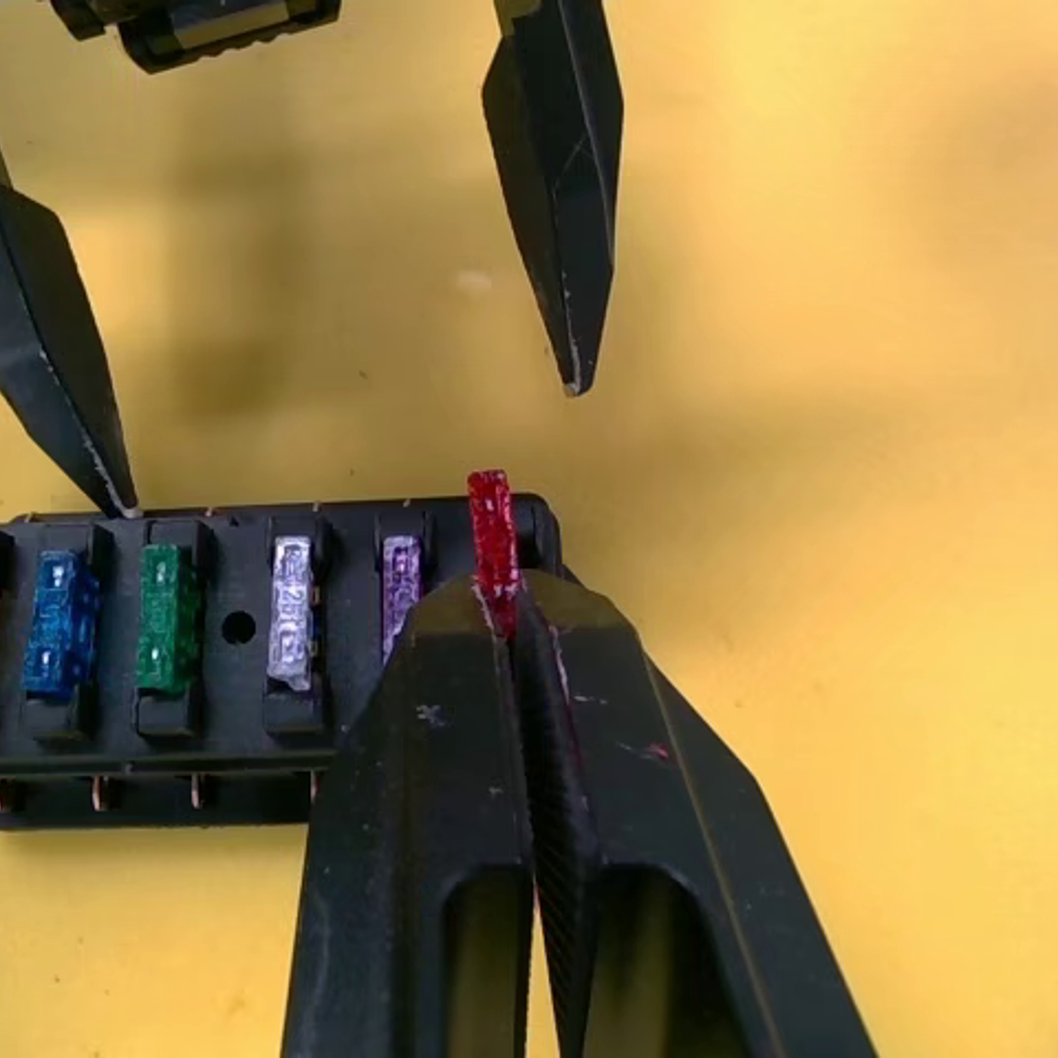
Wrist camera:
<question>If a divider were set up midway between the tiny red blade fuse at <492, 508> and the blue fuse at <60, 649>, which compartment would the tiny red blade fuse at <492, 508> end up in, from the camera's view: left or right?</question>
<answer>Right.</answer>
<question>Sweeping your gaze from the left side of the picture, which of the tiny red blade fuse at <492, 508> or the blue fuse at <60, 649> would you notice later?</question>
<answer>The tiny red blade fuse.</answer>
